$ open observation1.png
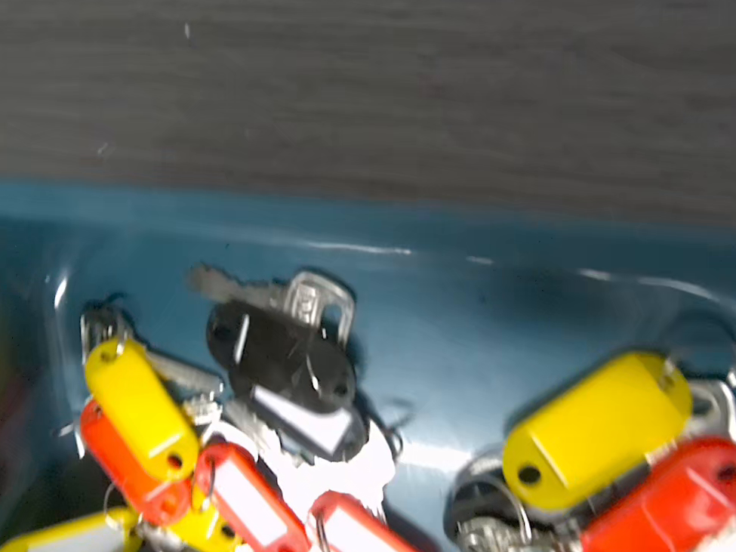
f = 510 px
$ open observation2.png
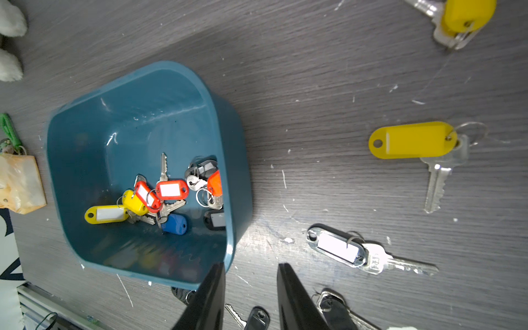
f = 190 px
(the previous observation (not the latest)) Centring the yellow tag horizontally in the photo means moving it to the left.
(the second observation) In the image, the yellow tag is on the right.
